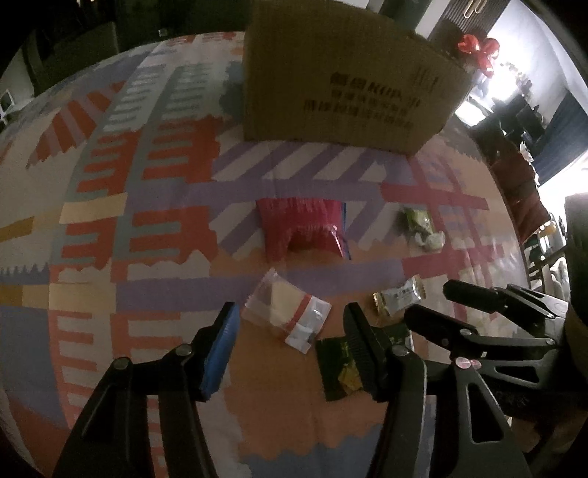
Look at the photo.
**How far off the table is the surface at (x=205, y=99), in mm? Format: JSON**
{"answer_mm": 0}

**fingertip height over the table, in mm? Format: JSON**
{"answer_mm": 40}

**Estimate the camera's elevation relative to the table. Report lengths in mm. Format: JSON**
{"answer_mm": 173}

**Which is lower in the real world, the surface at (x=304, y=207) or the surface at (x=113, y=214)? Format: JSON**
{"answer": "surface at (x=113, y=214)"}

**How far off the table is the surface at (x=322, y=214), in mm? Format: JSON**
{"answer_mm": 27}

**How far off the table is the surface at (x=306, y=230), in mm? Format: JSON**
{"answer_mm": 29}

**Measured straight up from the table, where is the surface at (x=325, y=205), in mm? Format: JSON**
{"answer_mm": 25}

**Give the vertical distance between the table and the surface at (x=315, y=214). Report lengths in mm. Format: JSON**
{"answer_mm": 28}

